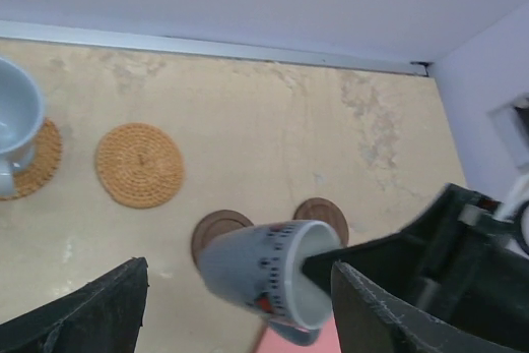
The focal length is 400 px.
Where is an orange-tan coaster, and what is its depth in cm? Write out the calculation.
Pixel: (139, 163)
Opposite edges: (95, 165), (183, 165)
Apparent span = 183 − 95 = 88 px
Physical span ≈ 9.6 cm
Distance from the camera = focal length × physical span ÷ apparent span = 400 × 9.6 ÷ 88 = 43.6 cm
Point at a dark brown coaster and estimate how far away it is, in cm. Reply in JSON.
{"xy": [316, 209], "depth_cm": 54.5}
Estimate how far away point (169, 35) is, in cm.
52.9
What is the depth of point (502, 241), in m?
0.203
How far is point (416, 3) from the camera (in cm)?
58.3
